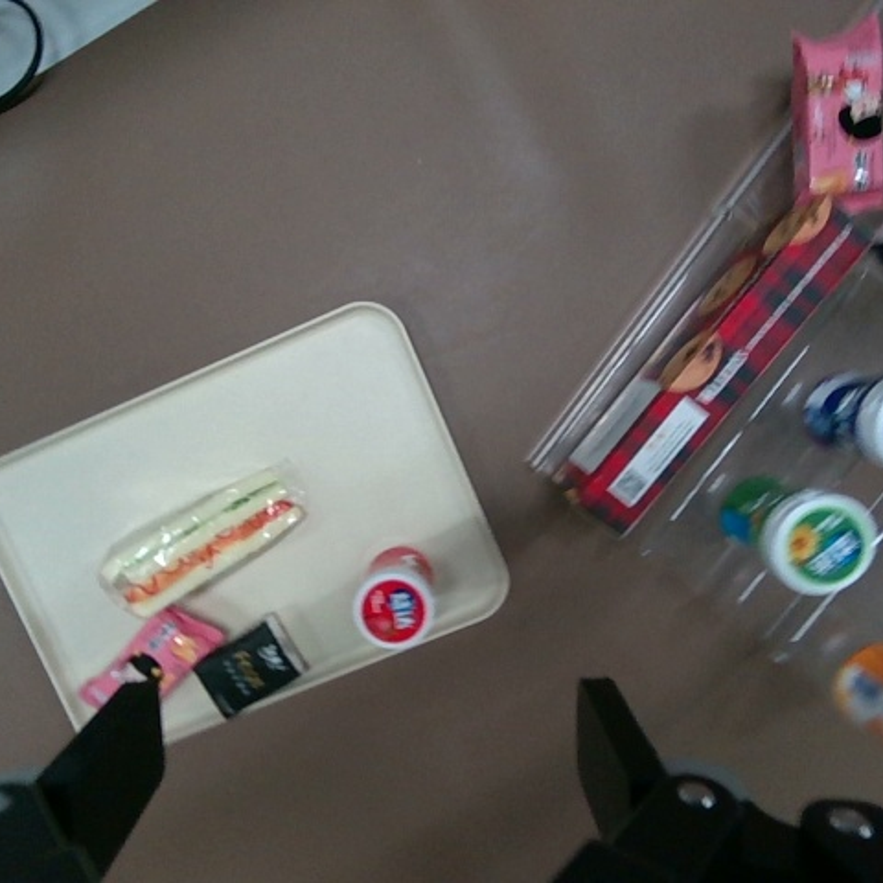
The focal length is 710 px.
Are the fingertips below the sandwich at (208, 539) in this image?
Yes.
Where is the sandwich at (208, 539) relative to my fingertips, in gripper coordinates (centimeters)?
Using the gripper's own axes, the move from the fingertips to the sandwich at (208, 539) is 14.5 cm to the left, 6.3 cm down and 35.2 cm forward.
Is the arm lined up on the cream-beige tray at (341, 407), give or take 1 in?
no
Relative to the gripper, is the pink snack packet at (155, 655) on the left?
yes
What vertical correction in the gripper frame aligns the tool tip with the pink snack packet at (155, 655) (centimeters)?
Move 16.0 cm down.
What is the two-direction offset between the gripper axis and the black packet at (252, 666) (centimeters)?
You'd move 12.2 cm to the left and 17.0 cm down.
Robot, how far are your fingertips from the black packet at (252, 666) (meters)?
approx 0.430 m
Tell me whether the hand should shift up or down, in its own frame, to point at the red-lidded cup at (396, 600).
It's down.
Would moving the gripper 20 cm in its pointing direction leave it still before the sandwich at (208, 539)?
yes
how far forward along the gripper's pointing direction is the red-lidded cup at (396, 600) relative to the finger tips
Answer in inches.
Roughly 12.5 in.
